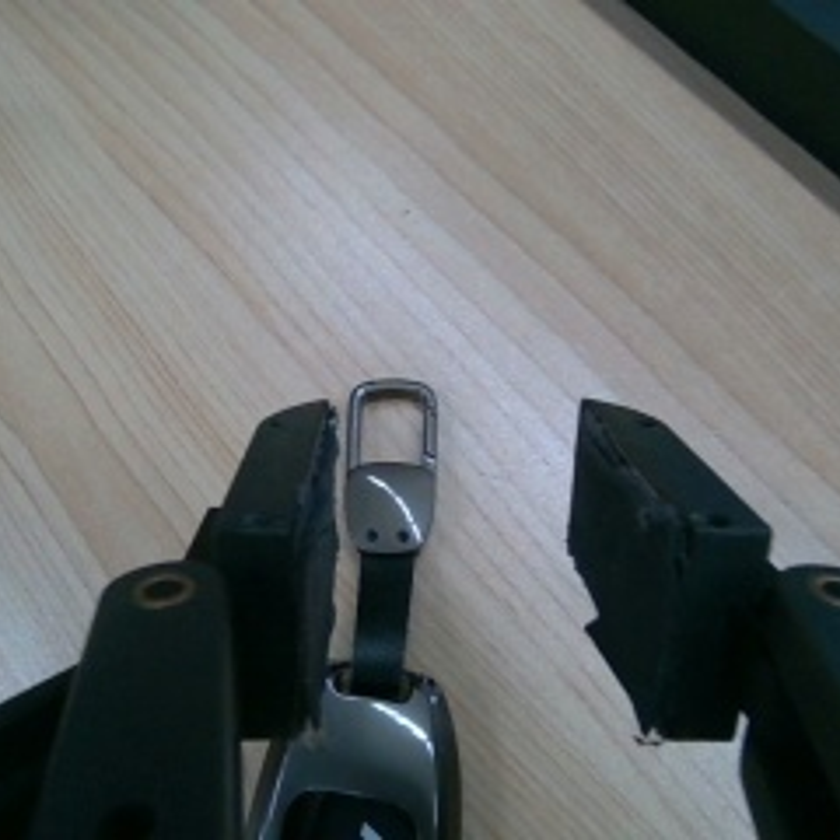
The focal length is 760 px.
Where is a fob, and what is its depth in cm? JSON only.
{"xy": [358, 782], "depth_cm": 14.3}
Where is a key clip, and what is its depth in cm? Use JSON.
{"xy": [390, 484], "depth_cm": 17.1}
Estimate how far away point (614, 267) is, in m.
0.195
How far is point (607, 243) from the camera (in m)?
0.198
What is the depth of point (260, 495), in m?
0.079
